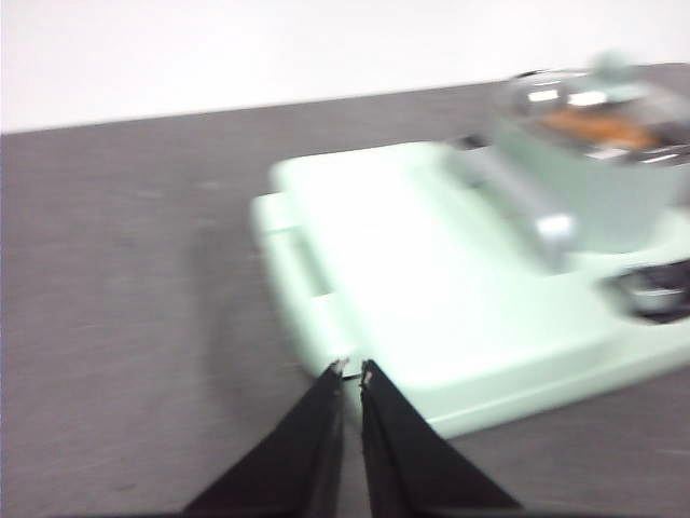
| camera depth of the small steamer at (592, 182) | 14.1 inches |
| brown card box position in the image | brown card box not found |
| the orange-brown potato at (603, 130) depth from viewpoint | 14.9 inches |
